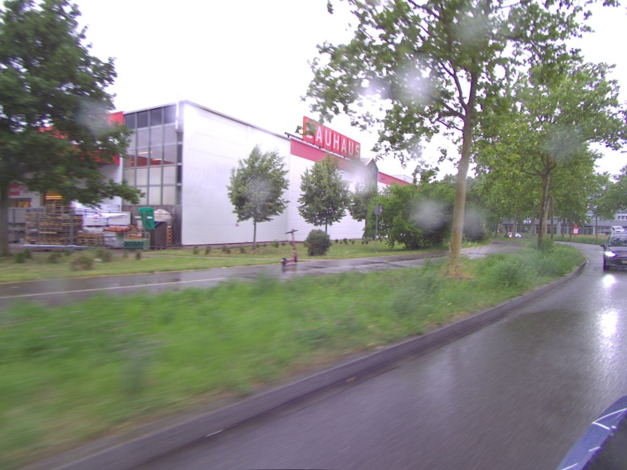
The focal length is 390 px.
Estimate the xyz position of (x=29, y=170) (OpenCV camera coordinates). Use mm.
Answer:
(-11686, -2563, 15375)

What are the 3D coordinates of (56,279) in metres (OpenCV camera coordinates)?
(-5.95, 1.00, 8.71)

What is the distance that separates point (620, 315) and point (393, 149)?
9.26 meters

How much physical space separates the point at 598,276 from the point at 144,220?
21.4 metres

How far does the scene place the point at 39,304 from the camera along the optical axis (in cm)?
616

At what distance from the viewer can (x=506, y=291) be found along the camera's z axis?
9021mm

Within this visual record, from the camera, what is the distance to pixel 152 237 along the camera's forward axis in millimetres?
21760

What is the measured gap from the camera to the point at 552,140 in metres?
21.7

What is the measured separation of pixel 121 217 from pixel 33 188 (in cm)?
1323

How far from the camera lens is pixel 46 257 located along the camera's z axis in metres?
15.4

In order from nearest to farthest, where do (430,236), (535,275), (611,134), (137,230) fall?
(535,275), (611,134), (137,230), (430,236)

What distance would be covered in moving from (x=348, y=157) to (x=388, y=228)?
702 inches

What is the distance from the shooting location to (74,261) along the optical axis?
428 inches

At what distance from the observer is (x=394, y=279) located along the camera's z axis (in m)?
8.45

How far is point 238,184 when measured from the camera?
2292cm

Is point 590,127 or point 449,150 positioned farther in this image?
point 590,127

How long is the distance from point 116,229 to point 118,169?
23.8 feet

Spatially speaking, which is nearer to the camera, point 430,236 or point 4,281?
point 4,281

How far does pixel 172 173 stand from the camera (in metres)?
24.2

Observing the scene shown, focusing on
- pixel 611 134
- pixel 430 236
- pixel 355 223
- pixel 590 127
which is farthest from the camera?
pixel 355 223

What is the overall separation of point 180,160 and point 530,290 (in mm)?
20412

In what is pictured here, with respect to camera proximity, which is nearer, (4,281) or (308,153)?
(4,281)

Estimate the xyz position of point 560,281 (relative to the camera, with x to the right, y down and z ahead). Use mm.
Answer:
(7533, 1354, 12333)
